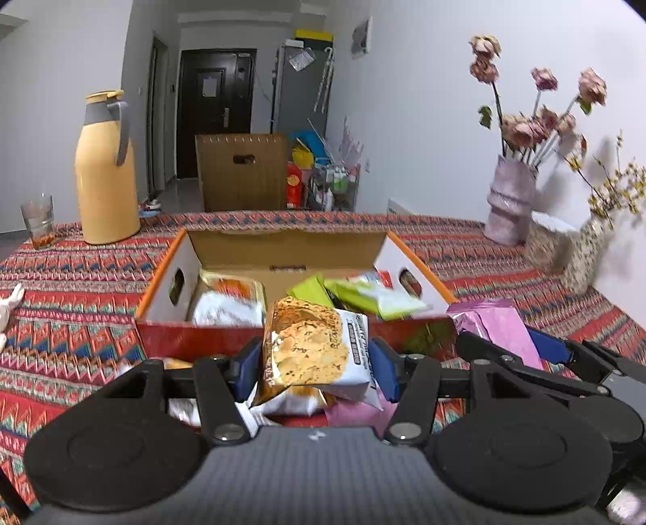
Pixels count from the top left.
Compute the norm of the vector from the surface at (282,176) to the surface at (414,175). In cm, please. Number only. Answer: 67.8
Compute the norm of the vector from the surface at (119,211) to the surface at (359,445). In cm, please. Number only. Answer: 62.8
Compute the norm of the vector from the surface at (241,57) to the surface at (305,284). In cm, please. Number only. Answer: 484.0
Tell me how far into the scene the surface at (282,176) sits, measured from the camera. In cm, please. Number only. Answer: 124.6
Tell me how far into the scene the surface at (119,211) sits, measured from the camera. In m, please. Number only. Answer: 0.505
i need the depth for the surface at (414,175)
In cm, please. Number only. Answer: 143.2
